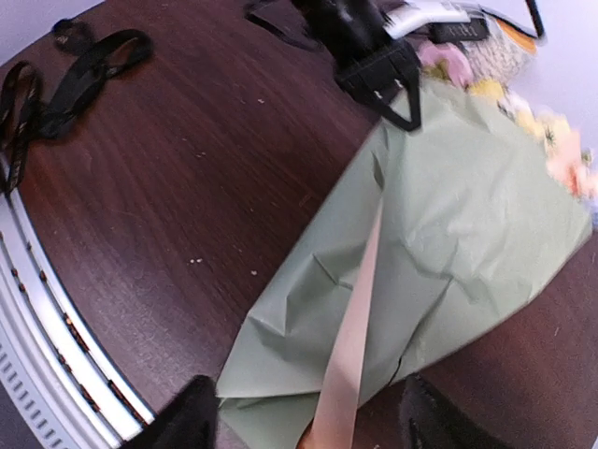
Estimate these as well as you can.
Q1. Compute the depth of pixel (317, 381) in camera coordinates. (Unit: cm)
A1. 24.3

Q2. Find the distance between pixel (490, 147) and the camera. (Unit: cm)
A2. 27.5

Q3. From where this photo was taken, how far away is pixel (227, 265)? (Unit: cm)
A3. 27.9

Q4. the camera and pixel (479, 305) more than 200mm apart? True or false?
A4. true

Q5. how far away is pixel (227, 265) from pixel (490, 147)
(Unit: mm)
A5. 280

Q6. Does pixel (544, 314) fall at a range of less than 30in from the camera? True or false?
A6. true

